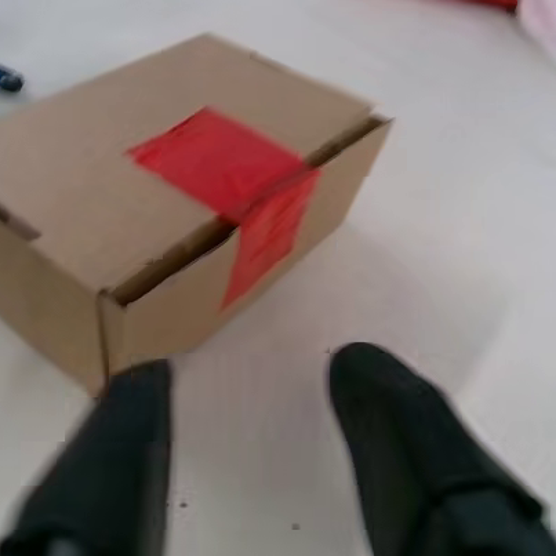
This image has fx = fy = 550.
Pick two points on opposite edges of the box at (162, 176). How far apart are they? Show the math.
True size: about 10.5 cm
Opposite edges: (114, 70), (227, 319)
Apparent size = sqrt((227 - 114)^2 + (319 - 70)^2) = 273 px
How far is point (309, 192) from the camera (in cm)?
19.1
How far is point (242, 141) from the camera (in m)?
0.189
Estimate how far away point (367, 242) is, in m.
0.250
